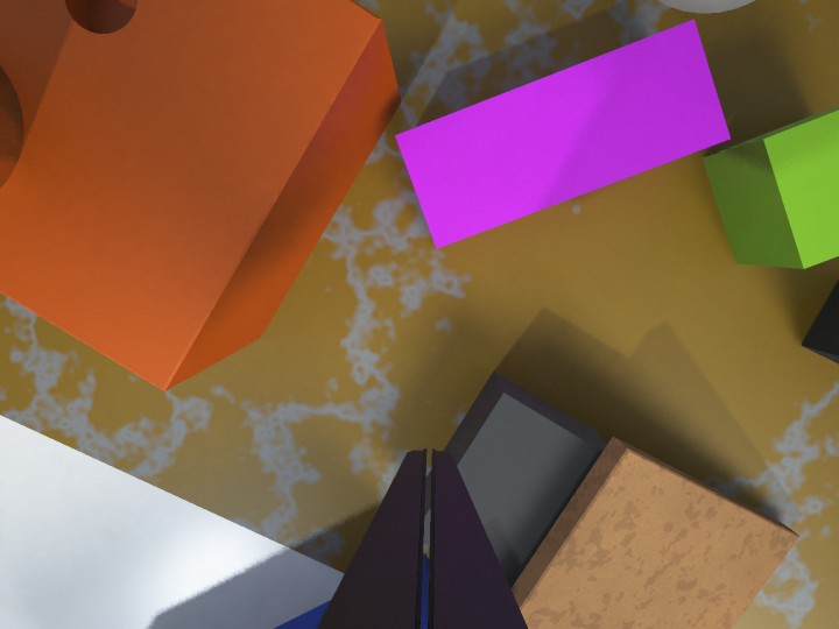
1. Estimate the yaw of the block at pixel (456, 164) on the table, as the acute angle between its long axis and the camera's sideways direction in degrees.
20°
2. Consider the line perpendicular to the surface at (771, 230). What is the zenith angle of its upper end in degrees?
90°
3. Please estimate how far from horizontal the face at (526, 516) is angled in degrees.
0°
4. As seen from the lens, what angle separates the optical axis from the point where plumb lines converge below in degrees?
7°
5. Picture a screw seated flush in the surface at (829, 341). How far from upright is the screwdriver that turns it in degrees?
90°
